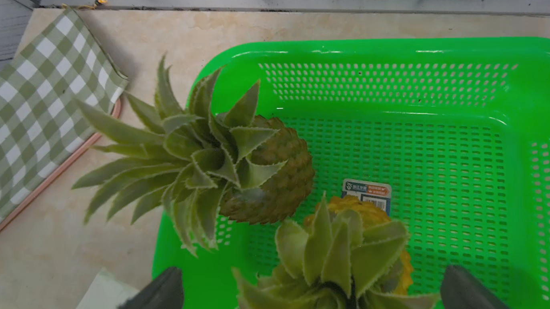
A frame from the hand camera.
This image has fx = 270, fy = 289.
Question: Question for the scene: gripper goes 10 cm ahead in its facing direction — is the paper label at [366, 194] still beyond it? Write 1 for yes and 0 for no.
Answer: 1

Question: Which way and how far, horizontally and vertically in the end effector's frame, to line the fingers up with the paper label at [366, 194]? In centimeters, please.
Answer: right by 5.5, then down by 11.8

